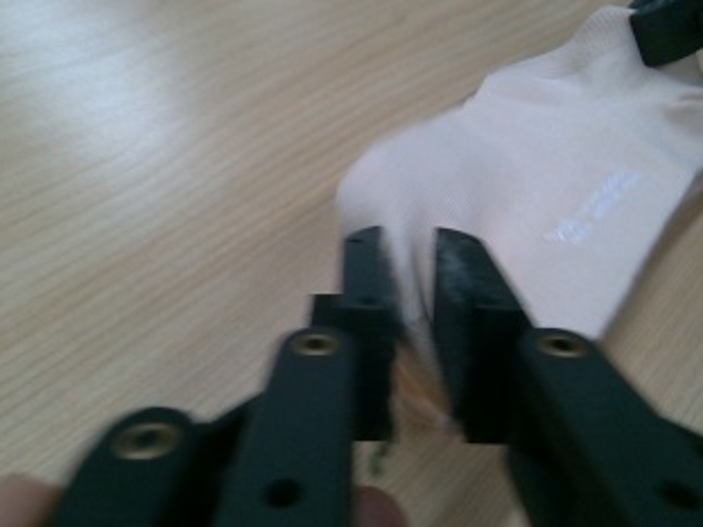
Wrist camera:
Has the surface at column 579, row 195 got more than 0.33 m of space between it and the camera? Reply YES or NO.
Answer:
NO
